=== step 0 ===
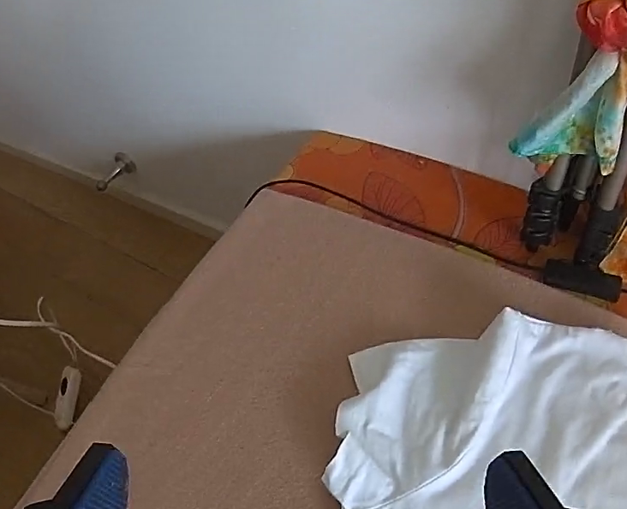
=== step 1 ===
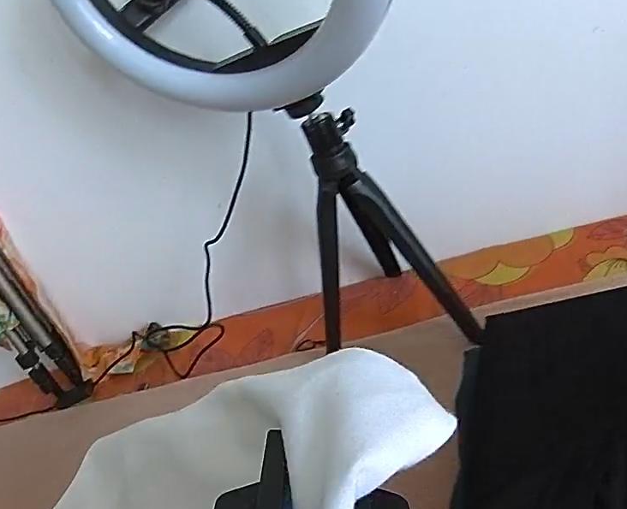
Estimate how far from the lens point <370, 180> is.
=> Point <370, 180> sits 0.375 m from the camera.
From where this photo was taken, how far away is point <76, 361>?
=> The camera is separated from point <76, 361> by 0.593 m.
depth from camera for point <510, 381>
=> The image puts point <510, 381> at a depth of 0.257 m.
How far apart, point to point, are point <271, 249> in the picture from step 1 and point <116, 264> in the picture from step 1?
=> The 3D distance between point <271, 249> in the picture from step 1 and point <116, 264> in the picture from step 1 comes to 0.184 m.
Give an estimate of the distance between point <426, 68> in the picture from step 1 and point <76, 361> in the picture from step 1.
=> Going straight from point <426, 68> in the picture from step 1 to point <76, 361> in the picture from step 1 covers 0.510 m.
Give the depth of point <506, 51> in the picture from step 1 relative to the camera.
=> In camera coordinates, point <506, 51> in the picture from step 1 has a depth of 0.390 m.
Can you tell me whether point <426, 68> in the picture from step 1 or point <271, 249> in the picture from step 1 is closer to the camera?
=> Measured from the camera, the closer of point <426, 68> in the picture from step 1 and point <271, 249> in the picture from step 1 is point <426, 68> in the picture from step 1.
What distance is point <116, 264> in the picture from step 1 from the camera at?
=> The distance from the camera to point <116, 264> in the picture from step 1 is 0.567 m.
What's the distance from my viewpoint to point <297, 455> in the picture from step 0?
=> Measured from the camera, point <297, 455> in the picture from step 0 is 0.368 m away.
